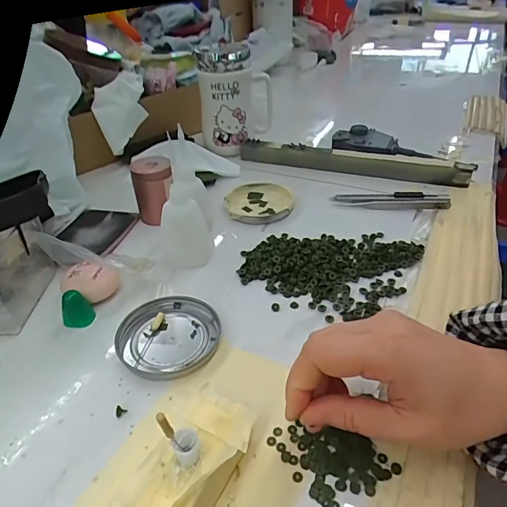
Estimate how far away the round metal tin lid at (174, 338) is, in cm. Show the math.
Opposite edges: (114, 336), (220, 336)
Real size ≈ 8.3 cm
Size in the image = 220 - 114 = 106 px
Focal length ≈ 420 px
Distance = focal length × real size / size in the image = 420 × 8.3 / 106 = 32.9 cm
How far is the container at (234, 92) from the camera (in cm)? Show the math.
Opposite edges: (226, 42), (236, 155)
Real size ≈ 15.8 cm
Size in the image = √((236 - 226)² + (155 - 42)²) = 113 px
Distance = focal length × real size / size in the image = 420 × 15.8 / 113 = 58.7 cm
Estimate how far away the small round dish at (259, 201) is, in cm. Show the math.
Opposite edges: (223, 203), (294, 203)
Real size ≈ 8.3 cm
Size in the image = 294 - 223 = 71 px
Distance = focal length × real size / size in the image = 420 × 8.3 / 71 = 49.1 cm
